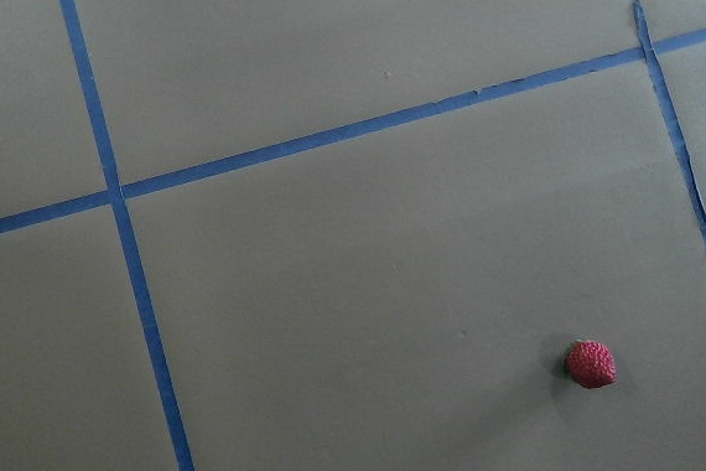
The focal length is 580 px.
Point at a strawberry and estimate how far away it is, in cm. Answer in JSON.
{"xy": [590, 360], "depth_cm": 38.2}
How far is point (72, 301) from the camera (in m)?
0.391
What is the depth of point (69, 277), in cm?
39.2
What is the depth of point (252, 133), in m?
0.407
